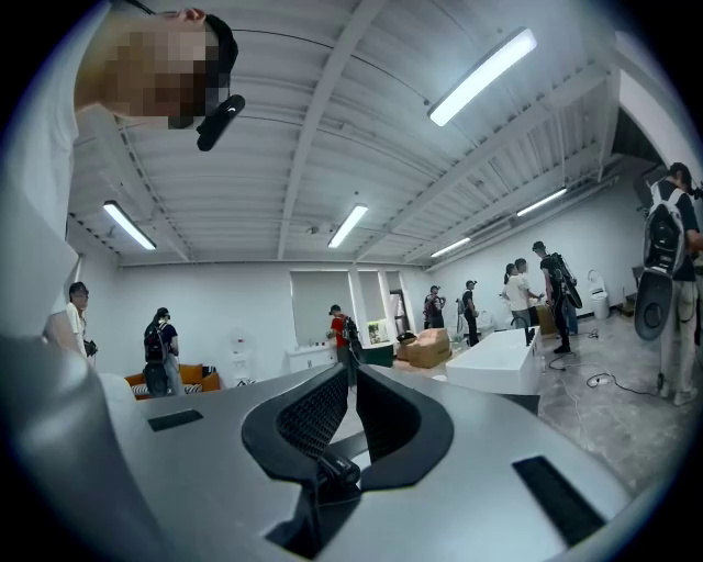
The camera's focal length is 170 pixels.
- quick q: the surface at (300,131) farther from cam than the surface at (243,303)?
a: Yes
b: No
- b
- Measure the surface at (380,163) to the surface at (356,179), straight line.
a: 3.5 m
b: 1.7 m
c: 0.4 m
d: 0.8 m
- c
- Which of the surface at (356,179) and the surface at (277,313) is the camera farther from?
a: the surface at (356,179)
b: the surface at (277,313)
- b
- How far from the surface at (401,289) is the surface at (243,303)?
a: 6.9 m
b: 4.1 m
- b
